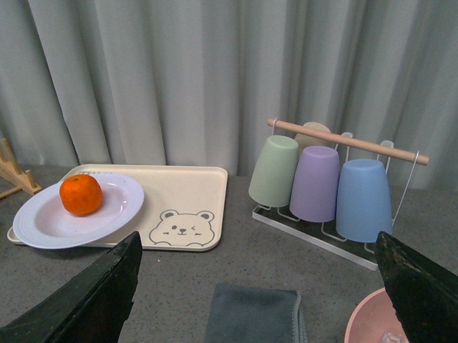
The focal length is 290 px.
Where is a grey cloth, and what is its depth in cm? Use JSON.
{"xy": [253, 314], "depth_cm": 36.3}
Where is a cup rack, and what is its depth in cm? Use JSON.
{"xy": [350, 139], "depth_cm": 44.7}
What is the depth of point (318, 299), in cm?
39.3
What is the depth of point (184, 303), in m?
0.39
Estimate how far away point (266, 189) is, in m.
0.48
